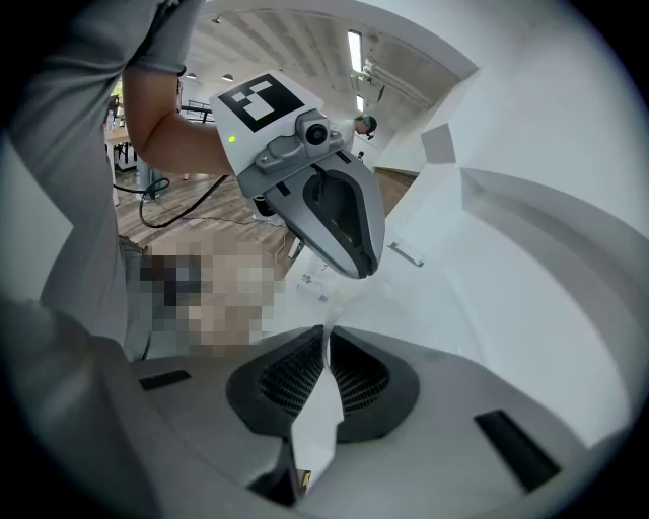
Estimate the distance from the camera to pixel <282, 255>. (Unit: m) Just the number.

1.71

Which is farther out, pixel <345, 268> or pixel <299, 267>?

pixel <299, 267>

Estimate depth: pixel <432, 167>. (Unit: m) Just the number.

0.77

Is pixel <394, 126> more in the foreground than pixel <239, 221>?

No.

What is the distance between the camera and pixel <383, 138>? (Unit: m) Just the number.

4.22

